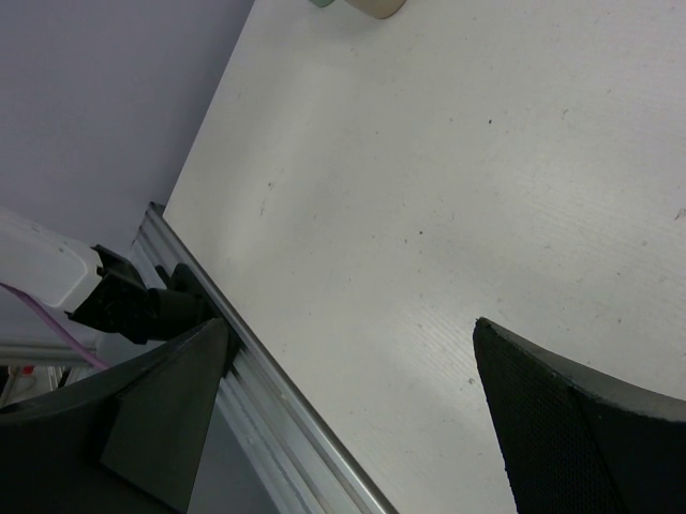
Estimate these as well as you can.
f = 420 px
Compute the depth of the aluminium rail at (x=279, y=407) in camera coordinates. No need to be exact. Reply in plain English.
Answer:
The estimated depth of the aluminium rail at (x=279, y=407) from the camera is 42 cm.
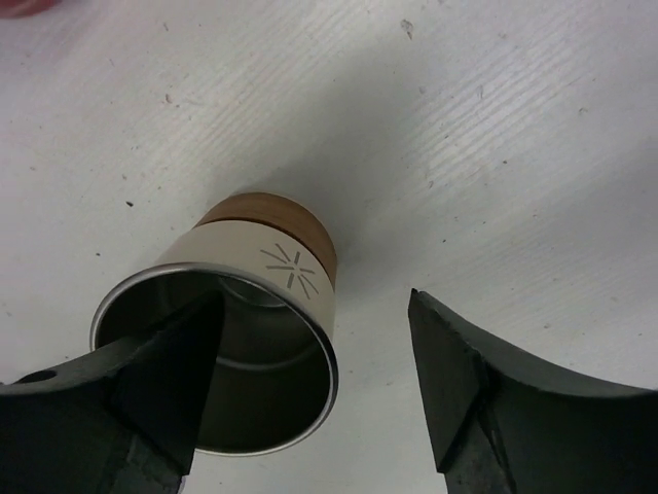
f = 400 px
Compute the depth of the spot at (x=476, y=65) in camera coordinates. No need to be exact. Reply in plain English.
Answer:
The estimated depth of the spot at (x=476, y=65) from the camera is 15 cm.
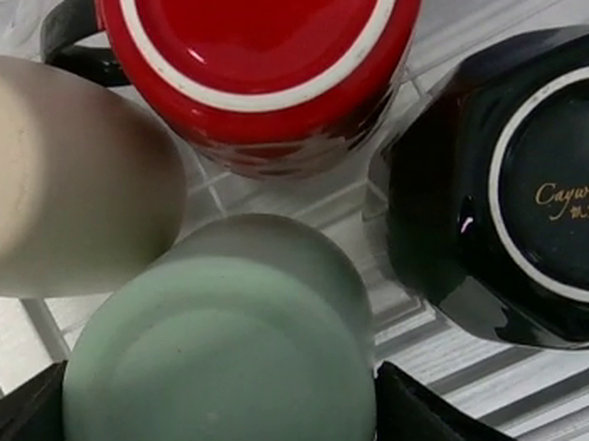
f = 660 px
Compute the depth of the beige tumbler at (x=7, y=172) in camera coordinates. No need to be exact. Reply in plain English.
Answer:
The estimated depth of the beige tumbler at (x=7, y=172) from the camera is 15 cm.
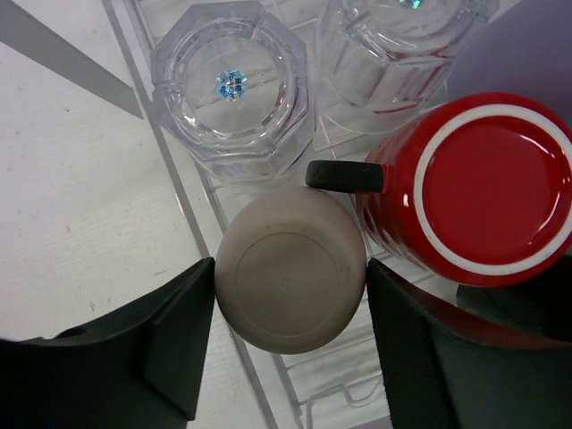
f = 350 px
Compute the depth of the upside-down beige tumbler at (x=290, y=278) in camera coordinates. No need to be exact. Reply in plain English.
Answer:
The estimated depth of the upside-down beige tumbler at (x=290, y=278) from the camera is 13 cm.
